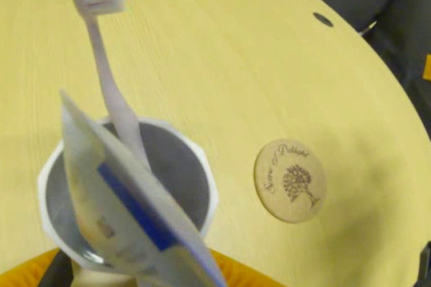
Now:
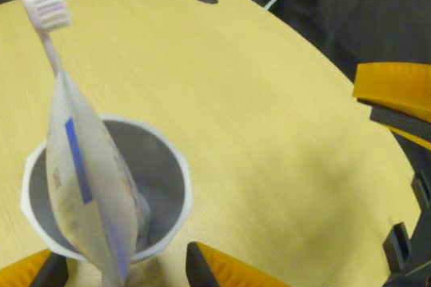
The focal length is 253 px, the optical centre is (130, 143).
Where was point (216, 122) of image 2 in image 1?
[344, 125]
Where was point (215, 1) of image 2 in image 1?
[330, 24]
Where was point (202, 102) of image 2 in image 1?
[335, 107]
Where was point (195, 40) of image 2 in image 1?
[323, 55]
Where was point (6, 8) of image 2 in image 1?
out of view
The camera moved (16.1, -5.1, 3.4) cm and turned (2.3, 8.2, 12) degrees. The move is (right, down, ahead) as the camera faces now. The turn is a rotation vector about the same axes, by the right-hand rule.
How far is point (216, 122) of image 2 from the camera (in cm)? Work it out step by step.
In image 1: (344, 125)
Lens distortion: too large to triangulate
Estimated depth ≈ 28.7 cm
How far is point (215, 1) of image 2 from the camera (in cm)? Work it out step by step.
In image 1: (330, 24)
Lens distortion: too large to triangulate
Estimated depth ≈ 45.9 cm
